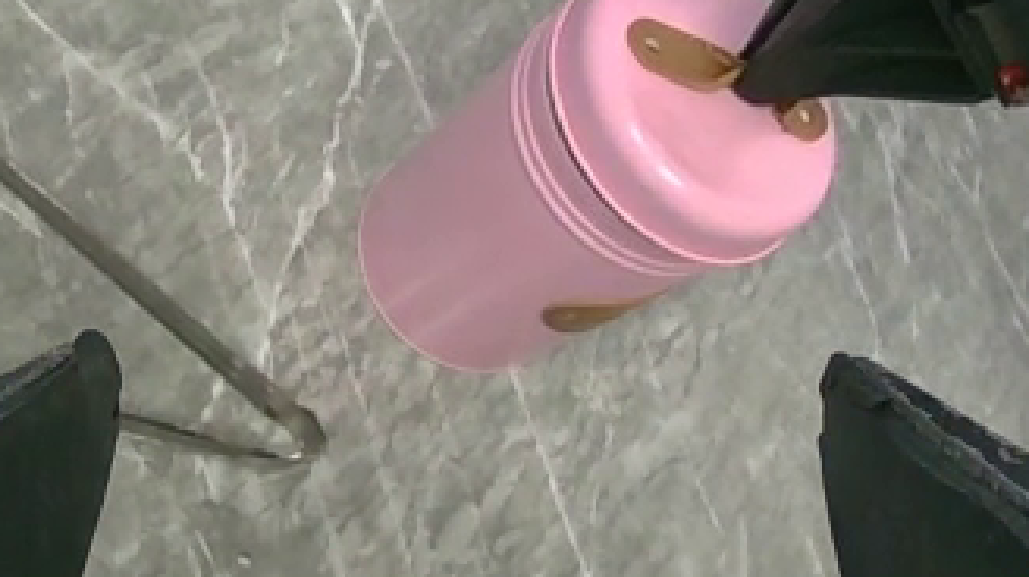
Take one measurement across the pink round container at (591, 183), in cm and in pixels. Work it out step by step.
Real size ≈ 10.0 cm
Opposite edges: (522, 51), (642, 303)
Size in the image = √((642 − 522)² + (303 − 51)²) = 279 px
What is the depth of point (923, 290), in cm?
69.4
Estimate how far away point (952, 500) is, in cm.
10.4
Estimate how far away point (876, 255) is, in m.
0.685
